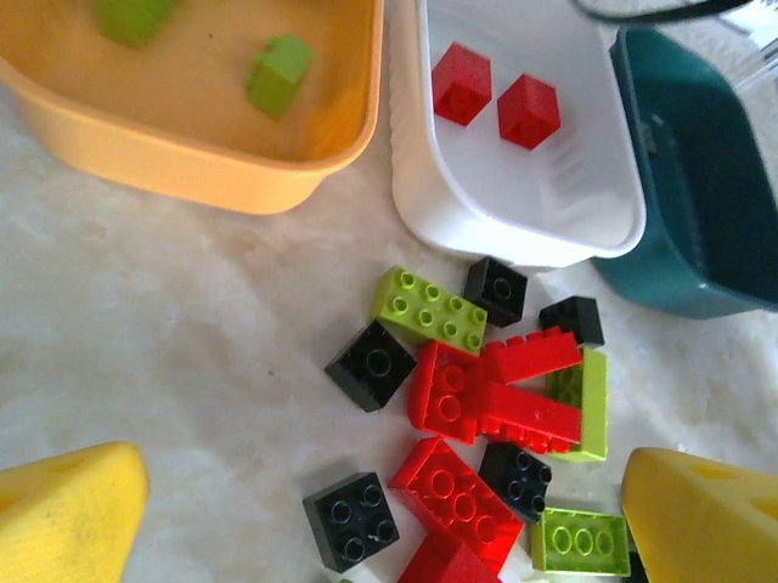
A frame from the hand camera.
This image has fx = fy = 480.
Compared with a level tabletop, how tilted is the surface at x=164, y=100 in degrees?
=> 1 degree
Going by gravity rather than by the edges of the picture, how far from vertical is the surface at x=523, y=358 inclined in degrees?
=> 89 degrees
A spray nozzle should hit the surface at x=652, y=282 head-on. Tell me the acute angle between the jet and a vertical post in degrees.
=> 78 degrees
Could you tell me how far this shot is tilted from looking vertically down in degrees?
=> 34 degrees
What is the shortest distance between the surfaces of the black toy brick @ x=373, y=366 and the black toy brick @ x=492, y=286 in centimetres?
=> 5.9 centimetres
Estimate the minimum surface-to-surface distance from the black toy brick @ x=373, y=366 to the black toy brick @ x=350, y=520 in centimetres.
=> 2.8 centimetres
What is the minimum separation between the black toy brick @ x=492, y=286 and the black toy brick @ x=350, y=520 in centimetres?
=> 11.3 centimetres
